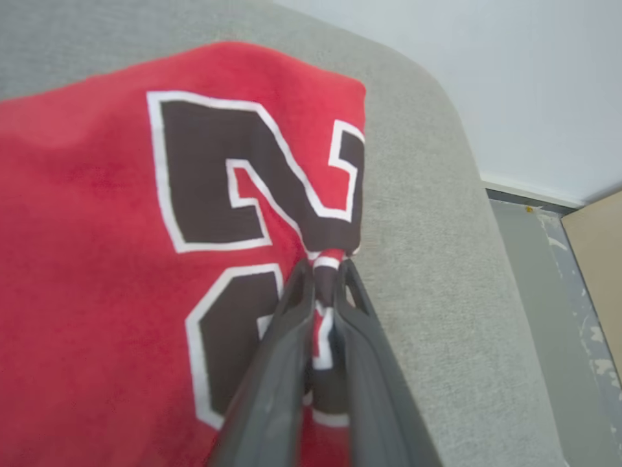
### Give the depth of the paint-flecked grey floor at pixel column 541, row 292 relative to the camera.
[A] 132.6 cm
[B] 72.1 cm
B

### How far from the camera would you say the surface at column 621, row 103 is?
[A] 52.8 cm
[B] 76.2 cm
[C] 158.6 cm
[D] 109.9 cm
A

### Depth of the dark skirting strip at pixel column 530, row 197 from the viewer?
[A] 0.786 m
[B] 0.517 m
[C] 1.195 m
A

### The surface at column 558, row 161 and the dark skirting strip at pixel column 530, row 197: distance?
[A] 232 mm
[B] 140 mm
B

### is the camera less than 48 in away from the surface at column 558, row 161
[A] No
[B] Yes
B

